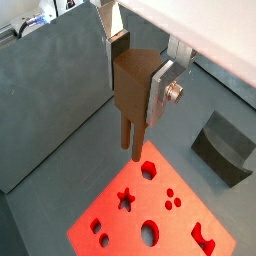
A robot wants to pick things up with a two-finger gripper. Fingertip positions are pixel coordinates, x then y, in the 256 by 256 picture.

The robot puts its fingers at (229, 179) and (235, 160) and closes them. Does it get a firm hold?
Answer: Yes

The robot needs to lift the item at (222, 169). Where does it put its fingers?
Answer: [[222, 150], [222, 181]]

